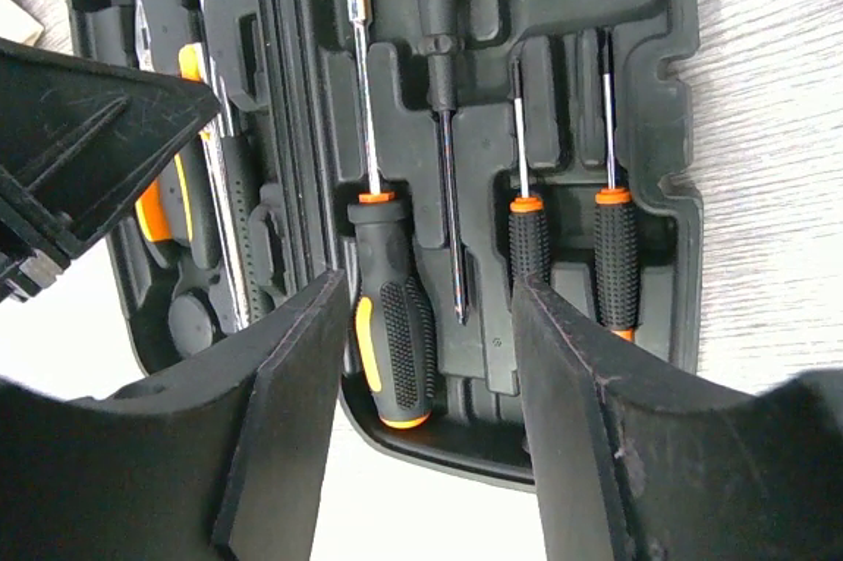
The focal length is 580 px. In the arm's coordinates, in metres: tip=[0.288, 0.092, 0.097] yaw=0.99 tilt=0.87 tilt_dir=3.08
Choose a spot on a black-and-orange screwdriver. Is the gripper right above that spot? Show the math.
Black-and-orange screwdriver: at (393, 342)
Spot straight below the gripper: (518, 245)
Gap right in the picture ~ -0.050 m
Gap up in the picture ~ -0.044 m
Picture right, in the arm's axes = (cos(yaw), sin(yaw)) = (cos(0.99), sin(0.99)) = (0.549, 0.836)
Picture up, in the arm's axes = (-sin(yaw), cos(yaw)) = (-0.836, 0.549)
Move = gap right * picture right + gap up * picture up = -0.050 * (0.549, 0.836) + (-0.044) * (-0.836, 0.549) = (0.009, -0.066) m
Target = tip + move = (0.288, 0.092) + (0.009, -0.066) = (0.297, 0.026) m
Distance to move = sqrt(0.009**2 + (-0.066)**2) = 0.067 m
Lined up (within 0.02 m)? 0.067 >= 0.02, so no
